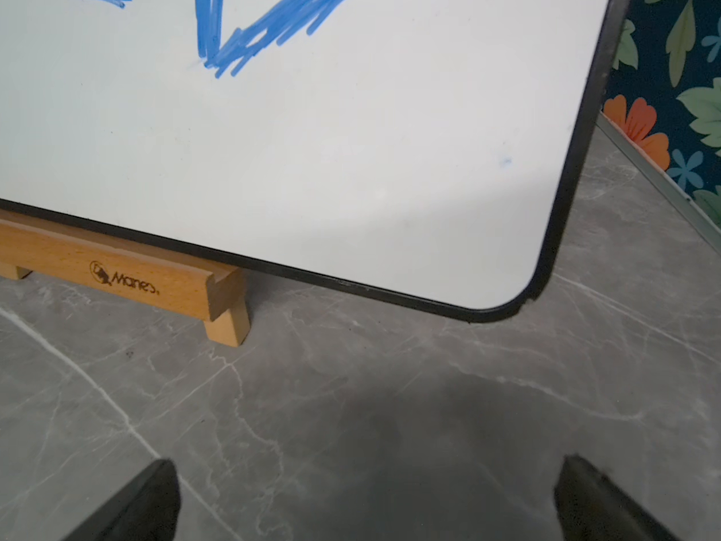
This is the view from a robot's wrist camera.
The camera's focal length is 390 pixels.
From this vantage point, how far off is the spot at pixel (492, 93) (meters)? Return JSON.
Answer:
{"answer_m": 0.120}
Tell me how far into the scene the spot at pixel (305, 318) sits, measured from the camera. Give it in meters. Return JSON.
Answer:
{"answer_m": 0.214}
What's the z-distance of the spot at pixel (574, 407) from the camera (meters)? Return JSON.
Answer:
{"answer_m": 0.179}
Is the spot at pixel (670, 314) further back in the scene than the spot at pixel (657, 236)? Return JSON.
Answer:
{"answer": false}
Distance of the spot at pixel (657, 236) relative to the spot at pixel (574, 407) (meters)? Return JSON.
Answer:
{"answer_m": 0.133}
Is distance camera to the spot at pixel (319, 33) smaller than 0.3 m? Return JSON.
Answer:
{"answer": true}
